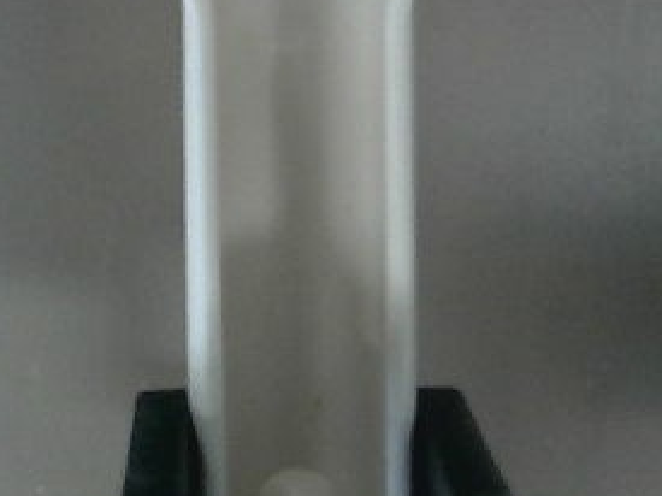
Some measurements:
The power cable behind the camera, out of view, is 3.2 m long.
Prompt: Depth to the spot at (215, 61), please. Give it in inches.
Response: 6 in

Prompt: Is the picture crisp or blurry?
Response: It's rather blurry, with soft edges and little fine detail.

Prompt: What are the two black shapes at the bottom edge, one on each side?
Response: They look like the fingers of the gripper the camera is mounted on.

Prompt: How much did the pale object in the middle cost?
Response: I can't tell its price from the photo.

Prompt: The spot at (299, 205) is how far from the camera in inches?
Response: 6 in

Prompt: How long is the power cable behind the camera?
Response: The power cable is 3.2 m long.

